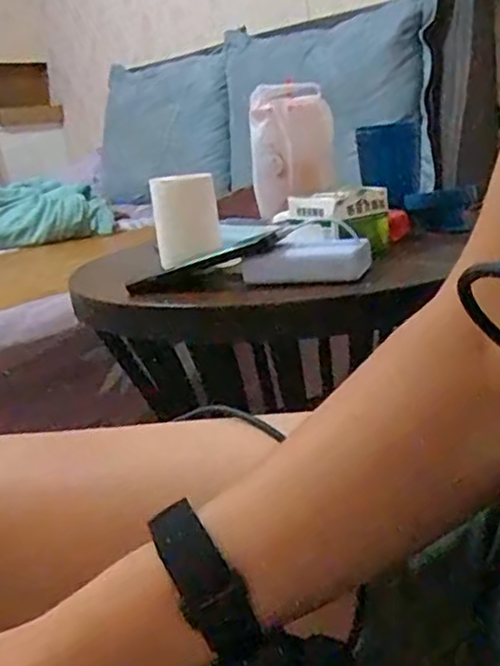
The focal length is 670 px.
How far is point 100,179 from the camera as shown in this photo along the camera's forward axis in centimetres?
280.9

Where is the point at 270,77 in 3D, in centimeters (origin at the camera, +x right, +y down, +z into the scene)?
(6.5, -79.3, 207.7)

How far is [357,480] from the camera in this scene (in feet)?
1.056

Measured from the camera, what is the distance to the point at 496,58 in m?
1.643

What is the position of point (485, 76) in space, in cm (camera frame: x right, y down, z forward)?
(59.2, -64.7, 163.6)

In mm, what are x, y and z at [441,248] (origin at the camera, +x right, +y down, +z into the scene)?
(243, -107, 832)

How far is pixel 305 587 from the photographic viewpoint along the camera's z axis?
0.311m

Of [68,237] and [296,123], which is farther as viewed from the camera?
[68,237]

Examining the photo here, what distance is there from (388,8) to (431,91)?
31.4 cm

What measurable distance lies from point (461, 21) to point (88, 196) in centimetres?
119.9

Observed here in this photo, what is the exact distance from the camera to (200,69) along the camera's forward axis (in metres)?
2.469

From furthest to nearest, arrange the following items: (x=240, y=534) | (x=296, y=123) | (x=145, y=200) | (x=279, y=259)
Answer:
(x=145, y=200), (x=296, y=123), (x=279, y=259), (x=240, y=534)

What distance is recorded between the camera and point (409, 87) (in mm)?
1694

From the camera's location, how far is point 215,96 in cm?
242.0

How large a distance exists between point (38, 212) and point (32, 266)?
0.160 meters

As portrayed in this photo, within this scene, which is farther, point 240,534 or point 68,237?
point 68,237

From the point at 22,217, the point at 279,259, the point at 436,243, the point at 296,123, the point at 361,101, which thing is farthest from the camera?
the point at 22,217

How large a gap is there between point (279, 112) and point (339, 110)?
916 millimetres

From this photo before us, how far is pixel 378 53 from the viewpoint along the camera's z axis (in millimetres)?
1713

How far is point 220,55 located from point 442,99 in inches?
39.32

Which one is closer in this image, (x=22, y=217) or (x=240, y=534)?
(x=240, y=534)

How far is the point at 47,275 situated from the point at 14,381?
3.249 feet

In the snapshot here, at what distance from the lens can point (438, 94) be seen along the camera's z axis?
165.2cm
